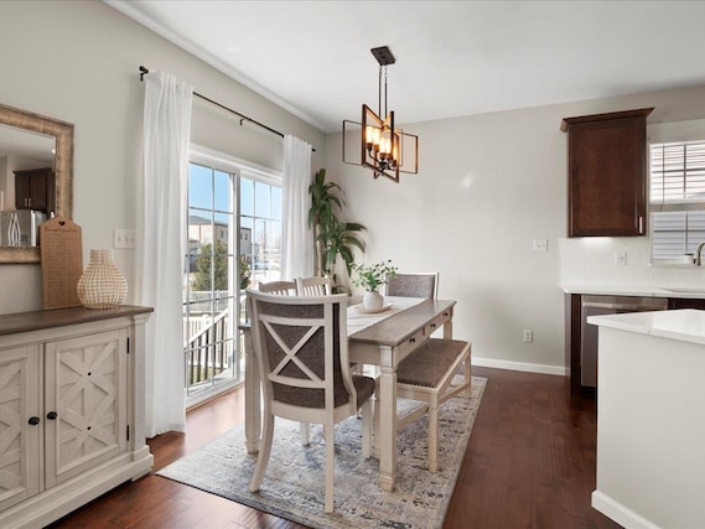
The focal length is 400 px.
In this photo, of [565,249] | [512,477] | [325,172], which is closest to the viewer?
[512,477]

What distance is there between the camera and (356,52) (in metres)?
3.06

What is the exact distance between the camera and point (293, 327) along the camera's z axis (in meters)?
1.89

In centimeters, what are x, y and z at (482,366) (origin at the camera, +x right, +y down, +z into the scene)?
(141, 110, 433)

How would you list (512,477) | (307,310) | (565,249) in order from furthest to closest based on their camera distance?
1. (565,249)
2. (512,477)
3. (307,310)

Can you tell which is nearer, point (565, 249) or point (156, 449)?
point (156, 449)

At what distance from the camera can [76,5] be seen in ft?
7.52

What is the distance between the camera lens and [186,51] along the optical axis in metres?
3.01

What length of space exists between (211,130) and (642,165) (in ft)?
12.0

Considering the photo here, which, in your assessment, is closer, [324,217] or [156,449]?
[156,449]

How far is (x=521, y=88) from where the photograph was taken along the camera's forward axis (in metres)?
3.70

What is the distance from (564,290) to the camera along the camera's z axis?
3.74m

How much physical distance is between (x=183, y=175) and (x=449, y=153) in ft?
9.38

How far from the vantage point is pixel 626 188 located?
352cm

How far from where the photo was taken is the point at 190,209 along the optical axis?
319 centimetres

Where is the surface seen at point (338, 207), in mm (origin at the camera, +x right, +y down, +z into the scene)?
(-167, -709, 5010)

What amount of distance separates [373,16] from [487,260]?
268 centimetres

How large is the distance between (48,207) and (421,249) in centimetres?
345

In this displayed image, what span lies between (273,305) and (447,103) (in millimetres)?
3145

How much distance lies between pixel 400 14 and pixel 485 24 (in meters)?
0.59

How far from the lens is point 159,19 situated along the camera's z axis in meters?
2.66

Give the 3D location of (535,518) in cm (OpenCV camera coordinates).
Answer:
(83, 115, 182)

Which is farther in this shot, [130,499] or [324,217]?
[324,217]
